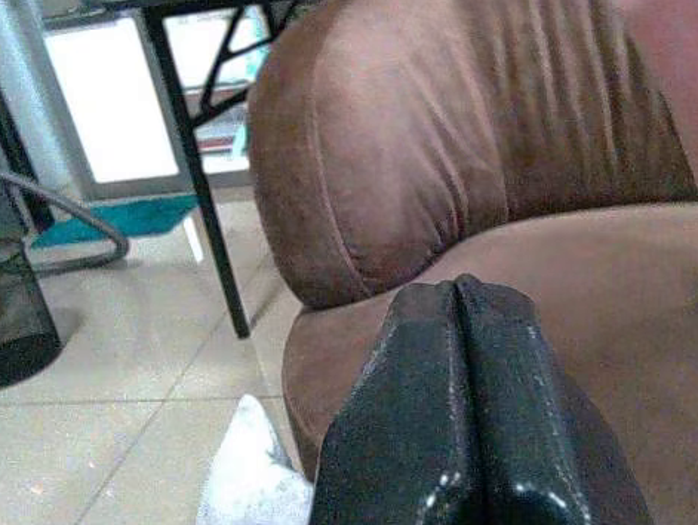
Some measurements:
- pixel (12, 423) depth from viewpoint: 115.6 centimetres
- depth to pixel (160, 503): 90.6 centimetres
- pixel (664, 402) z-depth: 39.3 centimetres
